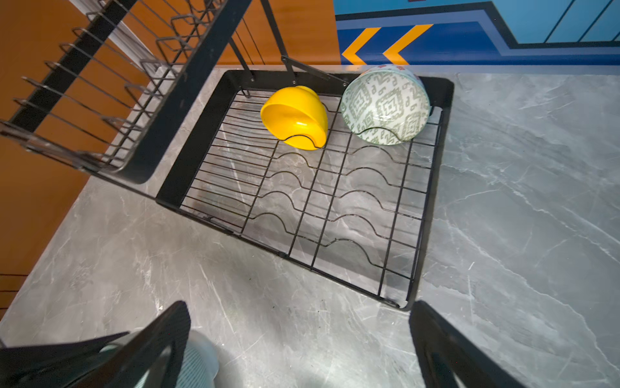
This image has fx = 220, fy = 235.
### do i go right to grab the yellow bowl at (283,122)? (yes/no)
no

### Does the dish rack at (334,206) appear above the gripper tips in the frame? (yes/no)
yes

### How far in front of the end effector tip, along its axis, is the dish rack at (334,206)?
23.4 cm

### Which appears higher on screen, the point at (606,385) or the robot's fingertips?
the robot's fingertips

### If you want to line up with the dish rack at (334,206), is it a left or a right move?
right

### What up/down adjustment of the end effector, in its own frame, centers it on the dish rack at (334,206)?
9.3 cm down

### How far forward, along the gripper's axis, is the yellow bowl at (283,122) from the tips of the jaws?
33.0 cm

